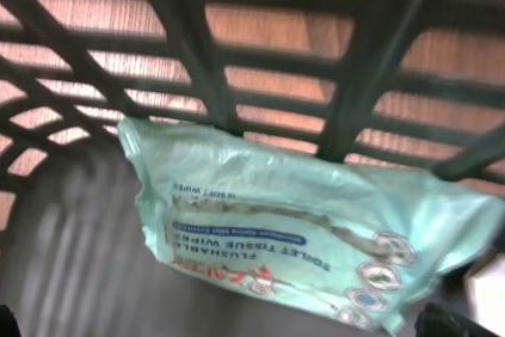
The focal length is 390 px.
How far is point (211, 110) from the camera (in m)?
0.117
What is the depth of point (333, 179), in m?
0.121
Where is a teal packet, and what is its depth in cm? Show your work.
Position in the image: (331, 238)
Endpoints: (138, 198), (463, 264)
Span in the image = √((463 − 138)² + (264 − 198)²) = 332 px
Real span ≈ 11.4 cm
Depth = focal length × real span / span in the image = 390 × 11.4 / 332 = 13.4 cm
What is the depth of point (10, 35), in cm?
9.7
